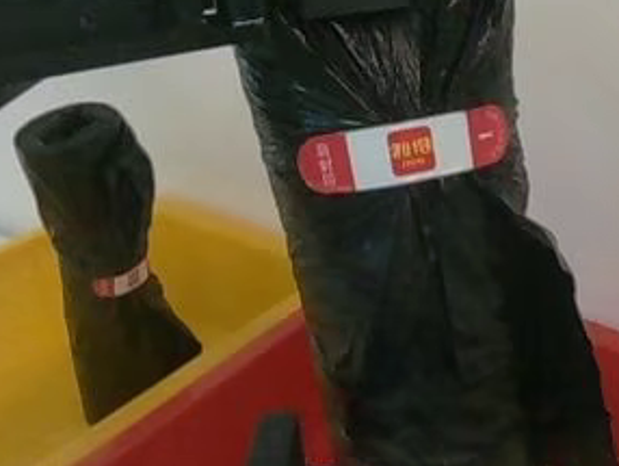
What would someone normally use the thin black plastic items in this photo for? Holding rubbish
How far does the camera sit from point (16, 113), in cm? Roughly is fine. Answer in a sentence. The distance from the camera to point (16, 113) is 60 centimetres.
Need depth of point (561, 79) from the camera. Give it in cm. Roughly is fine. Answer in a sentence. From the viewpoint of this photo, point (561, 79) is 35 centimetres away.
which is nearer, point (308, 358) or point (397, 89)
Answer in a sentence. Weighing point (308, 358) against point (397, 89) for camera distance, the nearer is point (397, 89).
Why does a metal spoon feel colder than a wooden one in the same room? Metal conducts heat away from your hand faster than wood does.
How far does the red-and-white label @ (403, 148) lie from the point of view of this shot, in cm? Roughly is fine. Answer in a sentence. The red-and-white label @ (403, 148) lies at roughly 15 centimetres from the camera.
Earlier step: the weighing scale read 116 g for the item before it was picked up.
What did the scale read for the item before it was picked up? The scale read 116 g.
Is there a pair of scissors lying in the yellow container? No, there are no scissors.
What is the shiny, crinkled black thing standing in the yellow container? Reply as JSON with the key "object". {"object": "roll of black plastic bags"}
